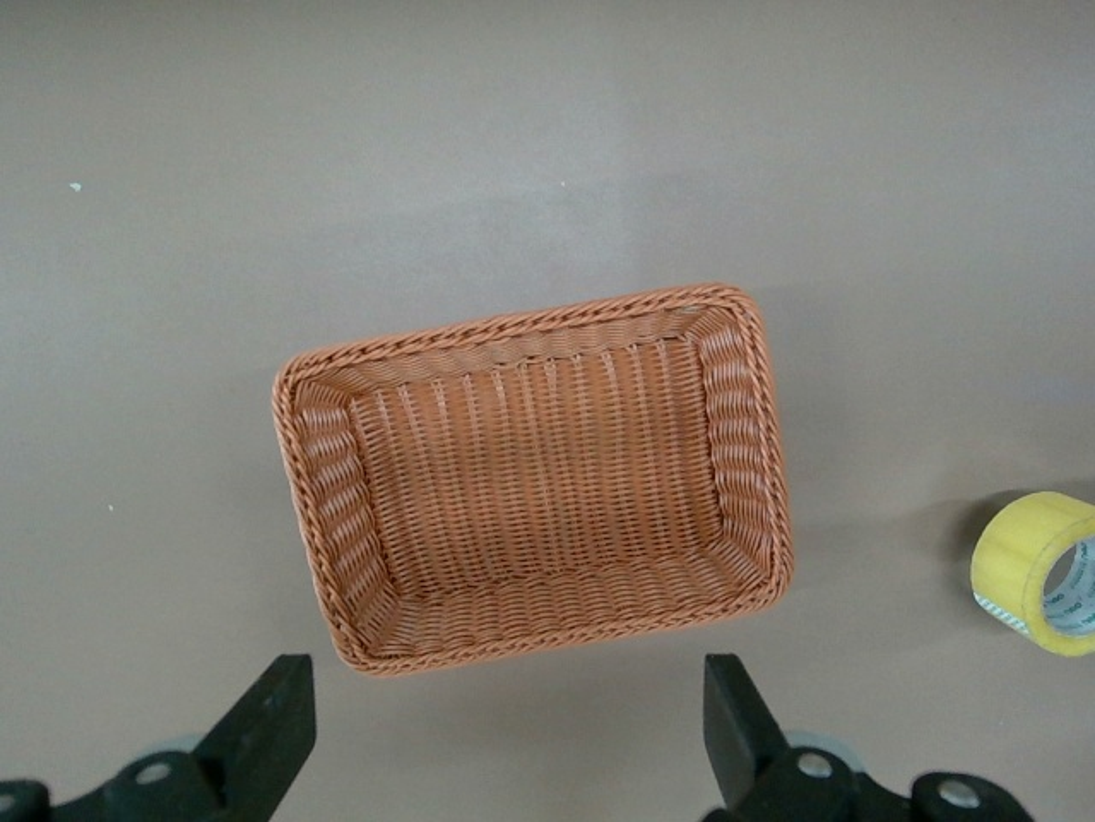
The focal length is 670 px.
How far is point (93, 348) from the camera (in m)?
0.474
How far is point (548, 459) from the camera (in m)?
0.492
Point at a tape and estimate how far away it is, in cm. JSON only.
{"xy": [1039, 571], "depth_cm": 45.0}
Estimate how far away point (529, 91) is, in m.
0.452
